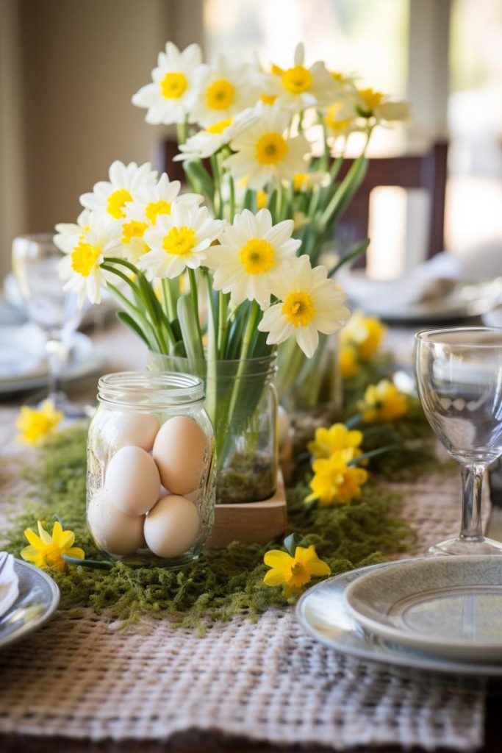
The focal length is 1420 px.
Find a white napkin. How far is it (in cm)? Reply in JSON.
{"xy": [403, 284], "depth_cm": 185.0}
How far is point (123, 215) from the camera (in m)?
1.002
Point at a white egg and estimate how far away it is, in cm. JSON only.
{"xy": [181, 454], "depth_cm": 92.9}
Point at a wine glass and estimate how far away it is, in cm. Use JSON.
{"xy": [46, 305], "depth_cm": 139.0}
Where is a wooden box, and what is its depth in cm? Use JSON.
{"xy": [251, 520], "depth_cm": 101.7}
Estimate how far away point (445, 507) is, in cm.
112.0
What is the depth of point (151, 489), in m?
0.927
